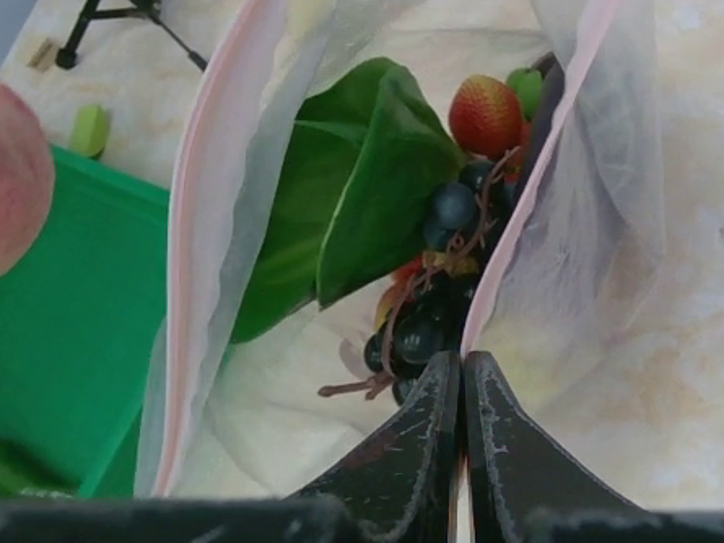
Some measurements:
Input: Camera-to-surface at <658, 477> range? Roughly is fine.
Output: Roughly 13 in.
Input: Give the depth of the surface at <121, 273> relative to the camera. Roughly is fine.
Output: Roughly 22 in.
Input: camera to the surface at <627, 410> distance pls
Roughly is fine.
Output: Roughly 14 in.
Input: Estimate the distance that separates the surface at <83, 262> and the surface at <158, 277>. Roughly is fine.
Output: Roughly 3 in.
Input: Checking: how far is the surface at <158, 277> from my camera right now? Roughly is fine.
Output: Roughly 22 in.
